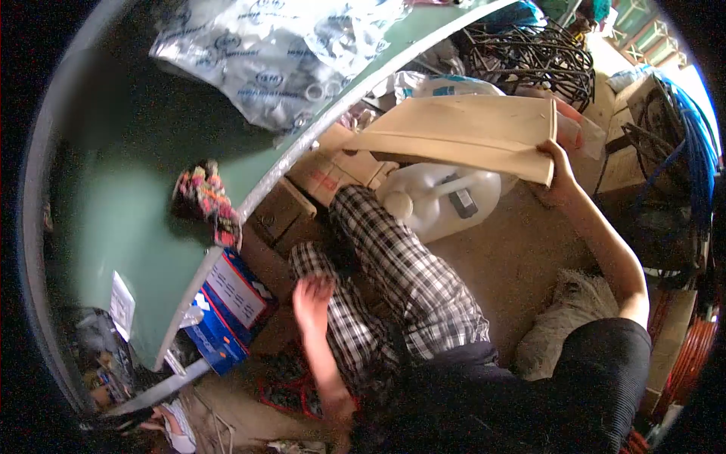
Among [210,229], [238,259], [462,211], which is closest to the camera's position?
[210,229]

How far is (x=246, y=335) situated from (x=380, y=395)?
1.628 feet

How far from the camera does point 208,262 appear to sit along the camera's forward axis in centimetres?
35.4

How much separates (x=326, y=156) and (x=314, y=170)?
6.7 centimetres

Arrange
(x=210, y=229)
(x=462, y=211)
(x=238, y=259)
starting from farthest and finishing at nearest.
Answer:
(x=238, y=259)
(x=462, y=211)
(x=210, y=229)

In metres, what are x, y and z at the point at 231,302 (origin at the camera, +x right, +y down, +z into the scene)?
(-0.465, 0.245, 0.626)

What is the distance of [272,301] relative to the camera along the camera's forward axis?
0.659 m

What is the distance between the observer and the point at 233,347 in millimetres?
570

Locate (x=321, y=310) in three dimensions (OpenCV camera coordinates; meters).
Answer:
(-0.105, 0.168, 0.438)

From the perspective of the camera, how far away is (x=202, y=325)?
0.556 m

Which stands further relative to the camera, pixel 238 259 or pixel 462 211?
pixel 238 259

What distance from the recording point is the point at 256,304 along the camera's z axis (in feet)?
2.094

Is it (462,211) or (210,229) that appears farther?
(462,211)

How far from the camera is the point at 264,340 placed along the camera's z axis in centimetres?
62.3

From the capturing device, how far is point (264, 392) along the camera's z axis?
0.551m

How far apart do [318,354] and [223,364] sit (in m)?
0.478

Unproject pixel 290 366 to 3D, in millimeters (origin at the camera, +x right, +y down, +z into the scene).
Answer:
(-265, 439, 605)

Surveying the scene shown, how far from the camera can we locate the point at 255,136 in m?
0.358

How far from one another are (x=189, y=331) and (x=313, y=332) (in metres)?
0.572

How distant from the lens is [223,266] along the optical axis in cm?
63.4

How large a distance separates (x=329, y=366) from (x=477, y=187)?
490 mm

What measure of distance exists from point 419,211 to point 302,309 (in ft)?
1.091
